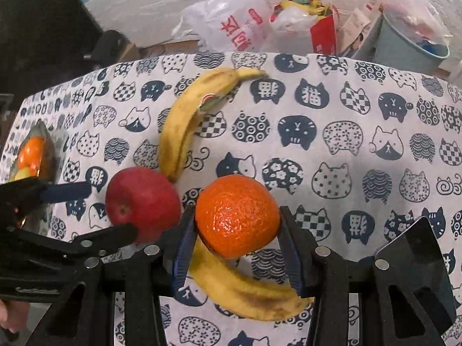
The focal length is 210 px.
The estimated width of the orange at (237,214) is 4.2 centimetres.
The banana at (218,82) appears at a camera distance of 21.1 centimetres.
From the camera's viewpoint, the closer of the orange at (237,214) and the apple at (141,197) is the orange.
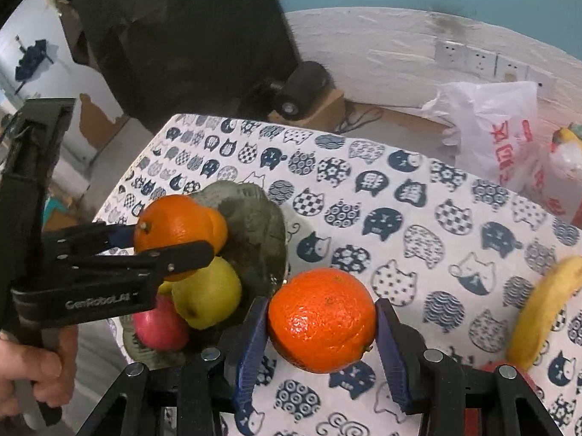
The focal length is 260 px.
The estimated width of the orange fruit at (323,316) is 4.5 centimetres.
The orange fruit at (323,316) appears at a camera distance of 10.0 centimetres.
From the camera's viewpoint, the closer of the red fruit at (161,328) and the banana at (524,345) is the banana.
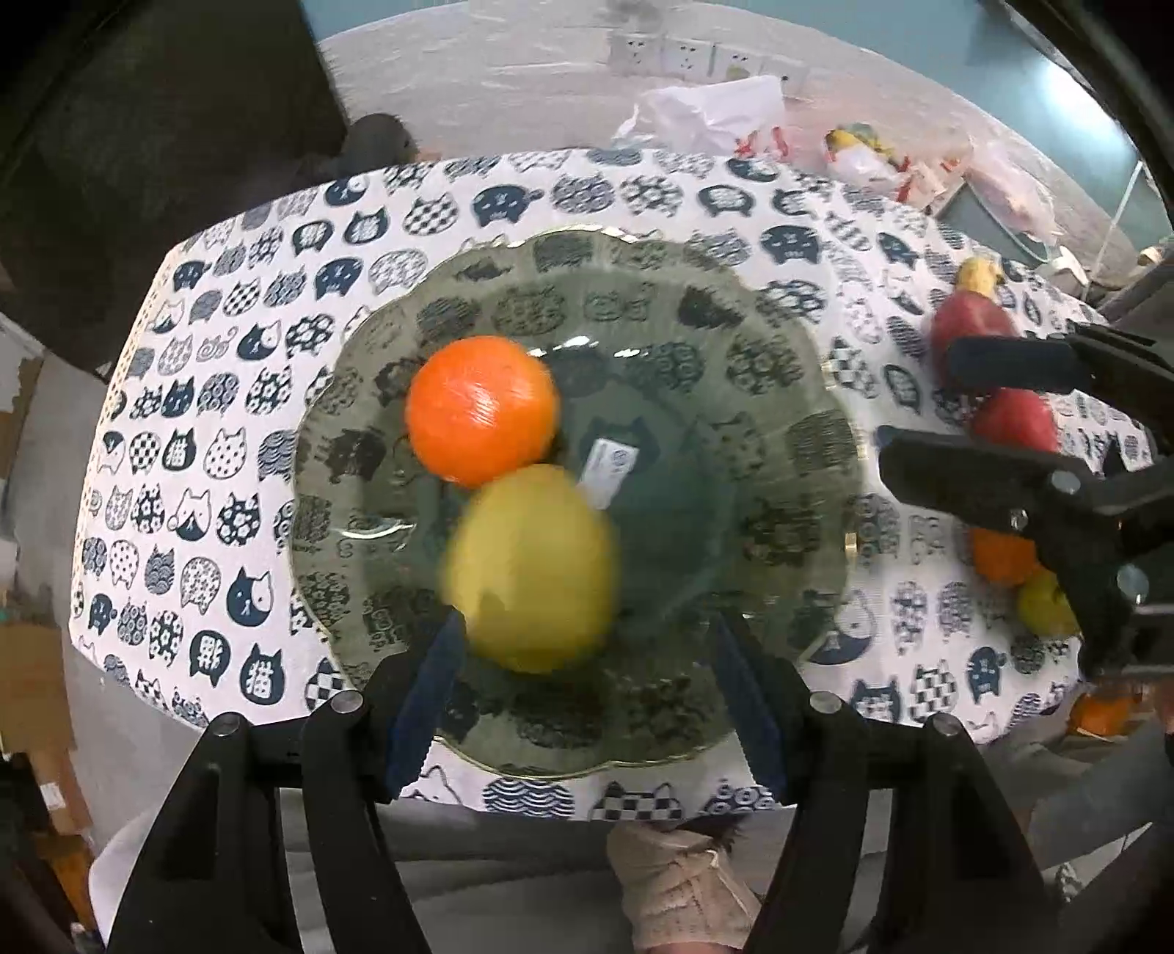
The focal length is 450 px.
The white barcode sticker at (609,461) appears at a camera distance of 22.2 centimetres.
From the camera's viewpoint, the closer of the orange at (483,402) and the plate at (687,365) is the orange.
